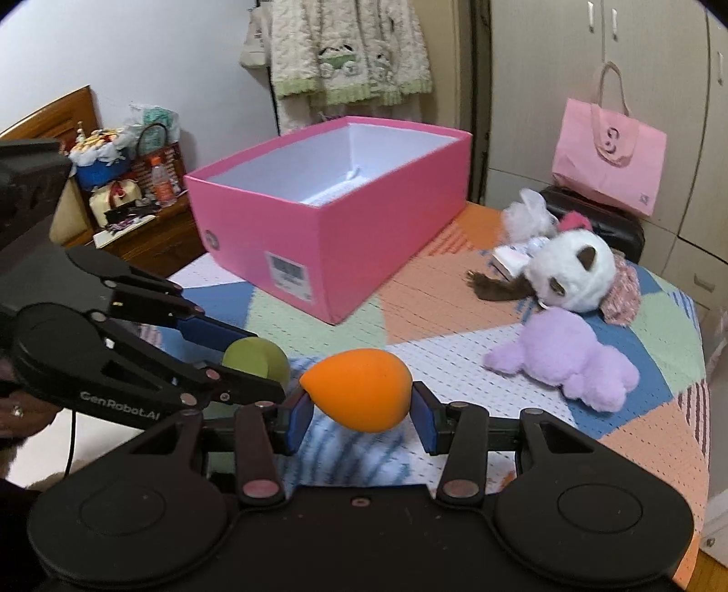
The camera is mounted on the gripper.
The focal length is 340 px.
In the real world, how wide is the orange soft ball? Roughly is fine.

4 centimetres

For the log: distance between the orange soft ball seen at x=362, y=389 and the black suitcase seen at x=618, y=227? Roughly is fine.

89 centimetres

